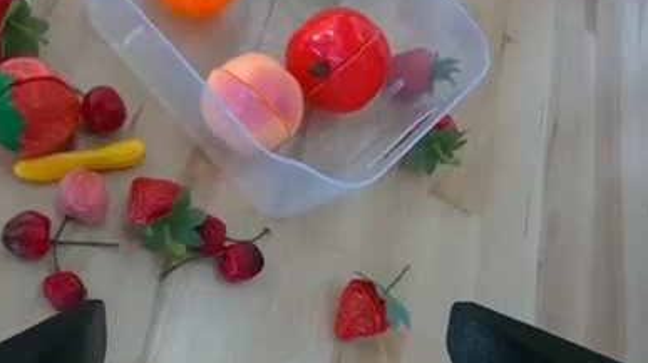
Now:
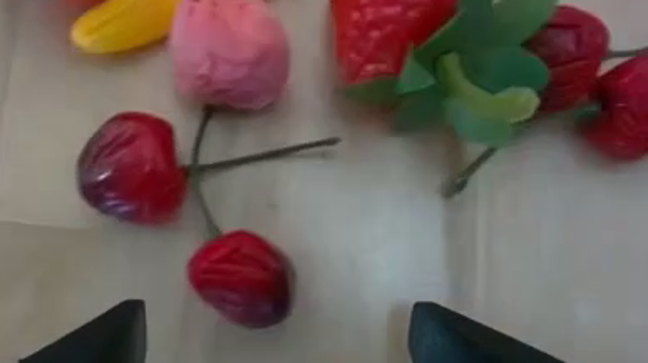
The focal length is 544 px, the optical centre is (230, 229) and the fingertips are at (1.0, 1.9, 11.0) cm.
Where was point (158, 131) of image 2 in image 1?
[44, 222]
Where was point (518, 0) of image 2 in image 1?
[193, 212]
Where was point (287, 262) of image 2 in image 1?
[85, 288]
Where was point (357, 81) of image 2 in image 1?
[132, 225]
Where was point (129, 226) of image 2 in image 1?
[18, 258]
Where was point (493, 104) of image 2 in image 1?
[173, 247]
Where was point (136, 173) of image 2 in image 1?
[30, 238]
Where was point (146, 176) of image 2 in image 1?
[34, 240]
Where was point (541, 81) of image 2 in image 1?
[198, 243]
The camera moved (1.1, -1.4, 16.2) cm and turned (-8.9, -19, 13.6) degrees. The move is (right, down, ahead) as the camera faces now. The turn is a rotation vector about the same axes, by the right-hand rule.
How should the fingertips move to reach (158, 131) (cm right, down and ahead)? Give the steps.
In image 1: (44, 222)
Lens distortion: small
With the camera's turn undone = (44, 222) rotated by (8.9, 19, -13.6) degrees = (223, 161)
Parallax in x = 223 − 158 = 65 px
Pixels from centre = 223 − 230 = -7 px
Depth = (focal length × move right − pixels from centre × move ahead) ÷ parallax = (544 × 1.1 − (-7) × 16.2) ÷ 65 = (598.4 − (-113.4)) ÷ 65 = 711.8 ÷ 65 = 11.0 cm
Right of the camera = (x − centre x) × depth ÷ focal length = (158 − 230) × 11.0 ÷ 544 = -1.5 cm
Down from the camera = (y − centre y) × depth ÷ focal length = (131 − 229) × 11.0 ÷ 544 = -2.0 cm
Offset = (right, down, depth) − fingertips = (-1.5, -2.0, 11.0) − (1.0, 1.9, 11.0) = (-2.5, -3.9, 0.0) cm
Would the fingertips close on that exact spot? no
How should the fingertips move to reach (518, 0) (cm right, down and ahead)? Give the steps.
In image 1: (193, 212)
Lens distortion: small
With the camera's turn undone = (193, 212) rotated by (8.9, 19, -13.6) degrees = (363, 112)
Parallax in x = 363 − 518 = -155 px
Pixels from centre = 363 − 230 = 133 px
Depth = (focal length × move right − pixels from centre × move ahead) ÷ parallax = (544 × 1.1 − 133 × 16.2) ÷ (-155) = (598.4 − 2154.6) ÷ (-155) = -1556.2 ÷ (-155) = 10.0 cm
Right of the camera = (x − centre x) × depth ÷ focal length = (518 − 230) × 10.0 ÷ 544 = 5.3 cm
Down from the camera = (y − centre y) × depth ÷ focal length = (0 − 229) × 10.0 ÷ 544 = -4.2 cm
Offset = (right, down, depth) − fingertips = (5.3, -4.2, 10.0) − (1.0, 1.9, 11.0) = (4.3, -6.1, -1.0) cm
Would the fingertips close on that exact spot? no
